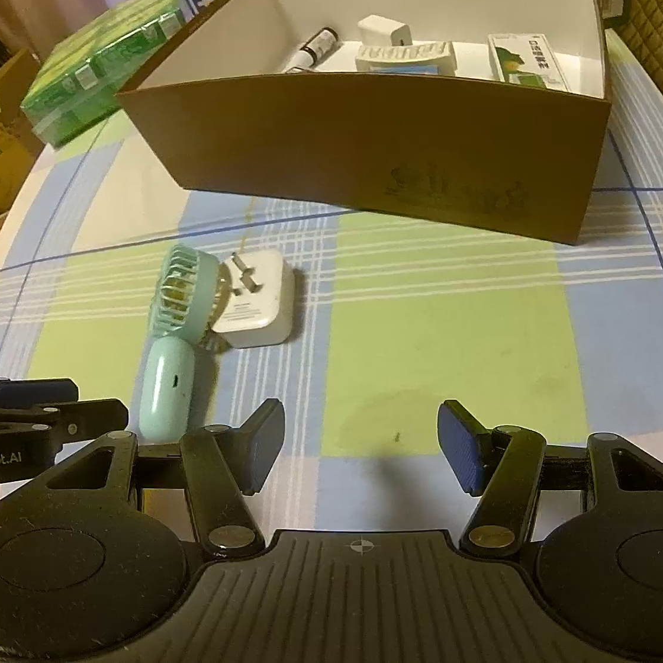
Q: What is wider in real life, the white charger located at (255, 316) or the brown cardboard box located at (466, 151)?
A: the brown cardboard box
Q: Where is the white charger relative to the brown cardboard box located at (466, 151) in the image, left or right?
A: left
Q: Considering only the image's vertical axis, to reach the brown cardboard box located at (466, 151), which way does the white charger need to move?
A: up
